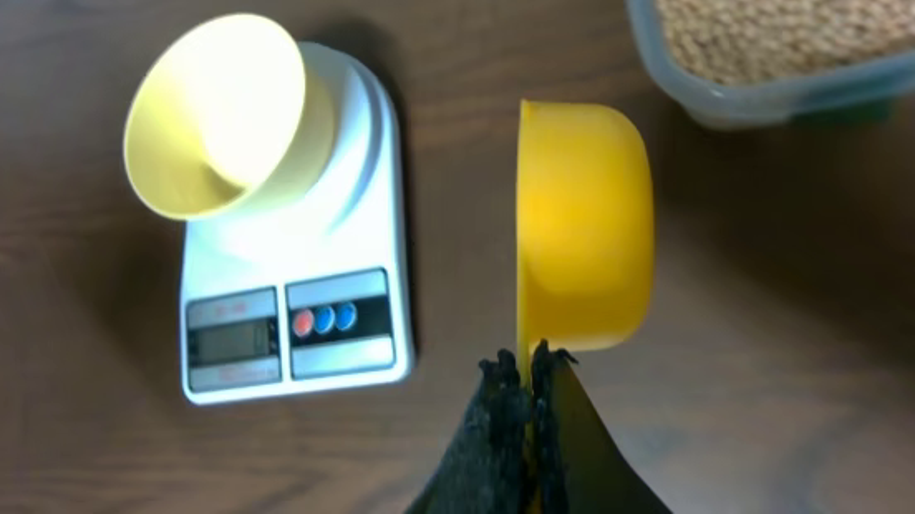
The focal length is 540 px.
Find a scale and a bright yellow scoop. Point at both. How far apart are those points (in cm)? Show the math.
Scale: pixel (294, 317), depth ≈ 31.1 cm
Bright yellow scoop: pixel (585, 191), depth ≈ 10.2 cm
Gap in the image plane ≈ 15.4 cm
Depth gap = 31.1 − 10.2 = 20.9 cm
Total distance = √(gap in the image plane² + depth gap²) = √(15.4² + 20.9²) = 26.0 cm
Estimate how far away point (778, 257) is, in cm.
26.4
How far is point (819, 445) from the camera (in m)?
0.24
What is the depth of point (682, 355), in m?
0.26
